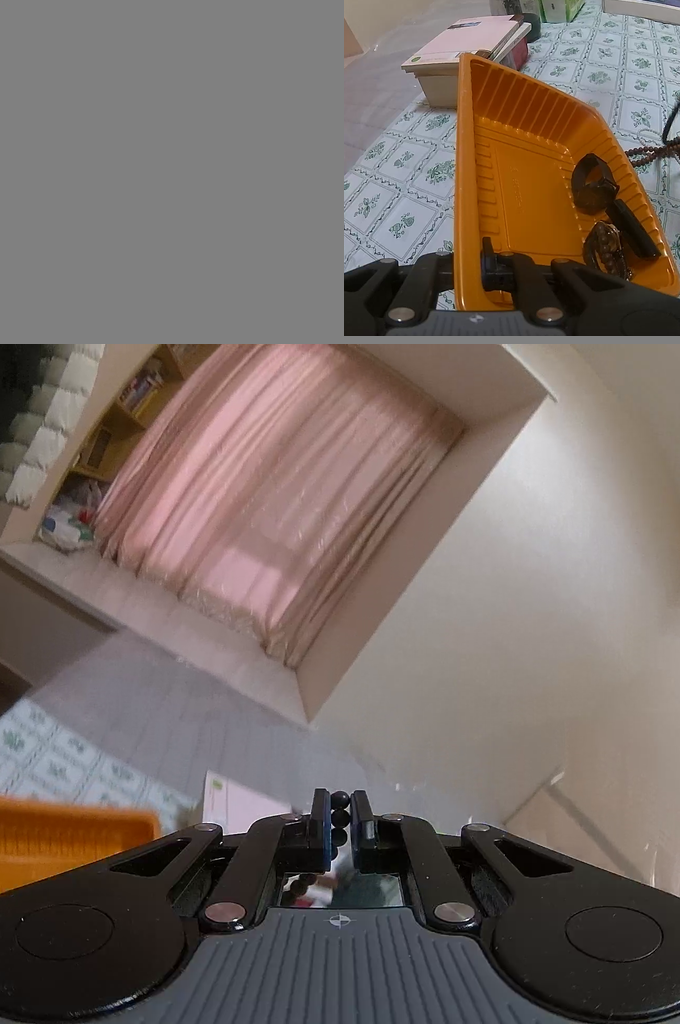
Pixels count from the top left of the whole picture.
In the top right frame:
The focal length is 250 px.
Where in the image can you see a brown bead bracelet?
(606, 250)

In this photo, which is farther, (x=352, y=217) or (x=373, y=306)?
(x=352, y=217)

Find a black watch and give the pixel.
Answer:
(593, 183)

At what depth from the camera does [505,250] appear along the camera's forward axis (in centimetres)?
19.3

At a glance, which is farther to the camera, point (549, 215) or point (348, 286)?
point (549, 215)

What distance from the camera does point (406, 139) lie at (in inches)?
17.19

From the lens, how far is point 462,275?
9.7cm

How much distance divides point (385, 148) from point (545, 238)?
354 millimetres

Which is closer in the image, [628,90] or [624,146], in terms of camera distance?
[624,146]

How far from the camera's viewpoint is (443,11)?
1031mm

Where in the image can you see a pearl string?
(648,133)

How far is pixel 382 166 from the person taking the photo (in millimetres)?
398

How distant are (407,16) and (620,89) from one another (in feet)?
4.082

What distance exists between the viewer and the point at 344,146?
473mm

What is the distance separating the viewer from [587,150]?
32.9 centimetres

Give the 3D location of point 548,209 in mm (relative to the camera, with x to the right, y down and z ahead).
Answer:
(37, 41, 252)

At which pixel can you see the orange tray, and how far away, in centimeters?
[516,128], 31.2 centimeters

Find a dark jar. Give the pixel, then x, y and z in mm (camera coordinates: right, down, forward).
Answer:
(509, 0), at (9, -426, 539)

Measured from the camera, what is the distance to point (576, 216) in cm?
26.6

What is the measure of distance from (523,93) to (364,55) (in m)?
0.991

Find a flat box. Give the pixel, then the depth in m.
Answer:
[648,3], 0.603 m

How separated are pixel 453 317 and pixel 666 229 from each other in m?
0.277

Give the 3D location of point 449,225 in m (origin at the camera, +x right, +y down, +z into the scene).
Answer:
(-0.077, 0.072, 0.304)
